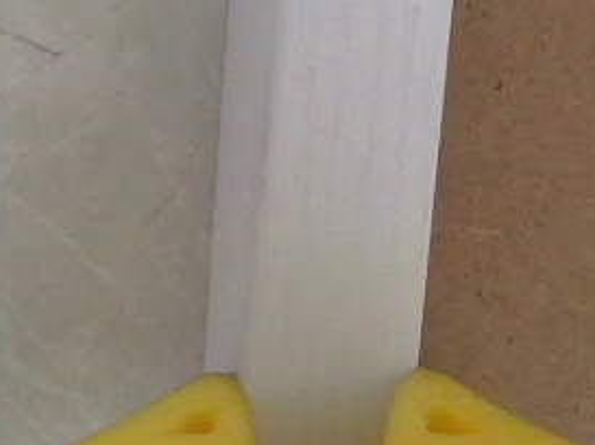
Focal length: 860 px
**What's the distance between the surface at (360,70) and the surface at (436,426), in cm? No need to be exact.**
3 cm

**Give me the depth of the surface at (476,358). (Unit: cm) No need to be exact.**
The depth is 12 cm.

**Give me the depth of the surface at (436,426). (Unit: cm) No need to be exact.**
8 cm or so.

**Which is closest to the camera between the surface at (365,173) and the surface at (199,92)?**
The closer one is the surface at (365,173).

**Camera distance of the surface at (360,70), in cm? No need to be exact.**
Maybe 8 cm.

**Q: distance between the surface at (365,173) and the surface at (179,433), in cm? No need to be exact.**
It comes to 3 cm.

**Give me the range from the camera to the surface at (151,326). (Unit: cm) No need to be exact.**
11 cm, roughly.

